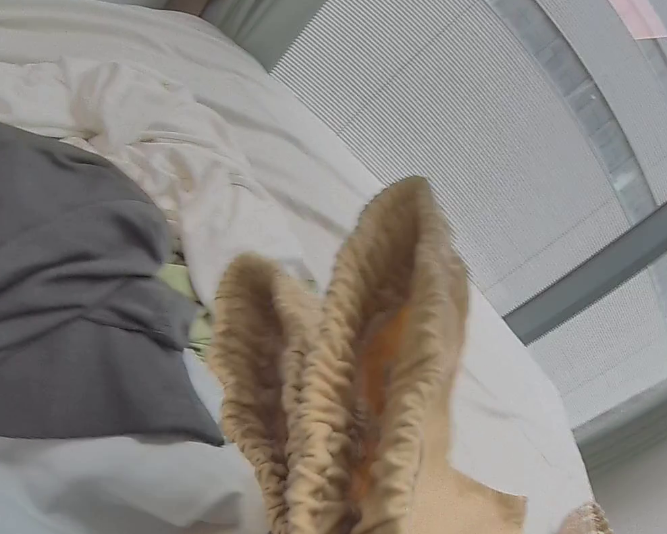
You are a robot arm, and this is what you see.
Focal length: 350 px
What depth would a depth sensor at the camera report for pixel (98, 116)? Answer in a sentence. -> That's 21 cm.
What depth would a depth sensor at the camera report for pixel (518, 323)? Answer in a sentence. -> That's 137 cm.
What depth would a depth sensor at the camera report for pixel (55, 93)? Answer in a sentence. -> That's 19 cm.
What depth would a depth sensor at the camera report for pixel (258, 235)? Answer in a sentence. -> That's 28 cm.
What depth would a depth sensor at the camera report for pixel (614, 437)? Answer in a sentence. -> That's 132 cm.
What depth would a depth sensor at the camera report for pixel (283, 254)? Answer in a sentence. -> That's 29 cm.
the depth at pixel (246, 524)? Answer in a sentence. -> I'd estimate 15 cm.
